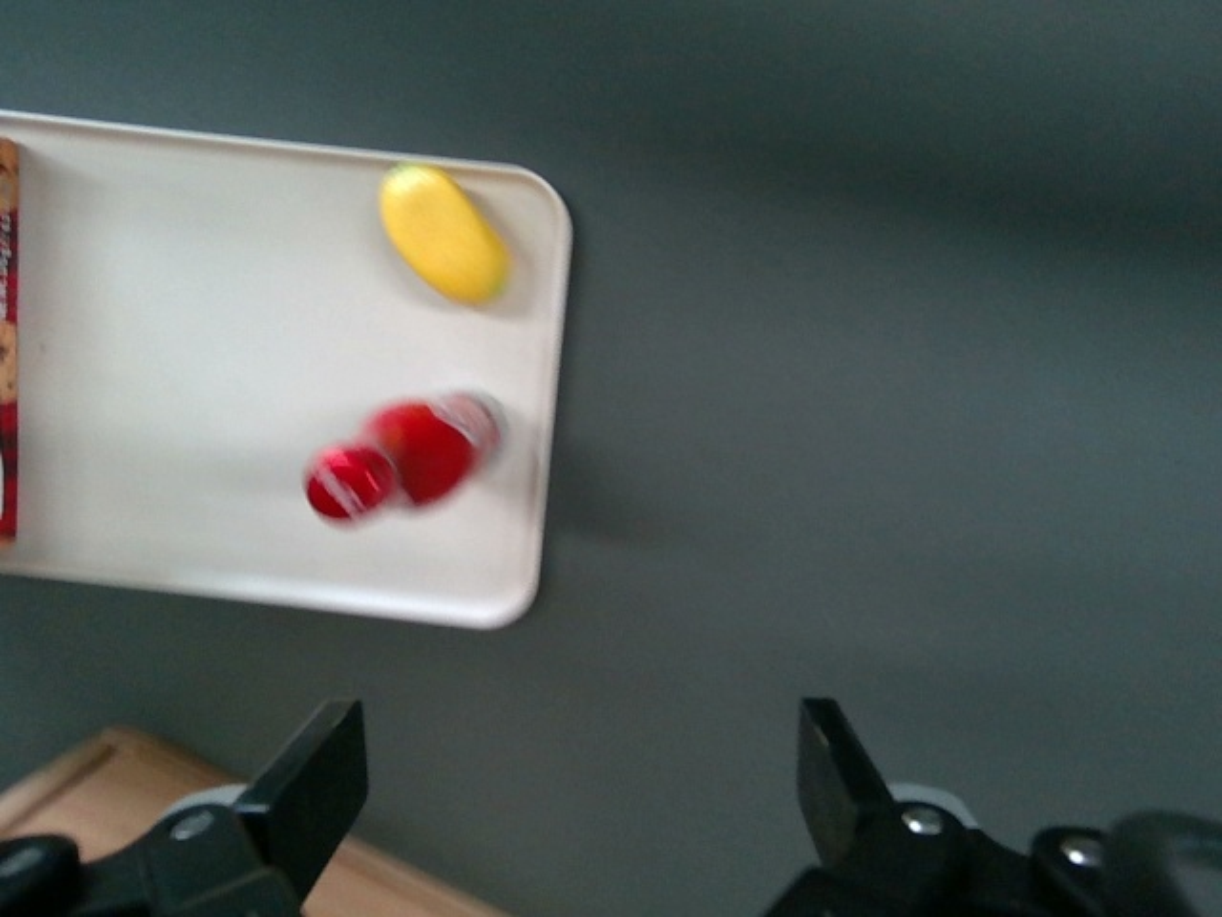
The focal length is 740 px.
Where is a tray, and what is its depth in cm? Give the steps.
Location: (193, 362)
Endpoints: (242, 599), (291, 144)
Span in pixels = √((291 − 242)² + (599 − 144)²) = 458 px
True span ≈ 27.7 cm
Distance = focal length × true span / span in pixels = 740 × 27.7 / 458 = 44.8 cm
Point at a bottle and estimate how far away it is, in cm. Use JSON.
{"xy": [403, 459], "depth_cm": 30.4}
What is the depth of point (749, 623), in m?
0.46
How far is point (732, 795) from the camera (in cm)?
47.7
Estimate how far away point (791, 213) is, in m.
0.43
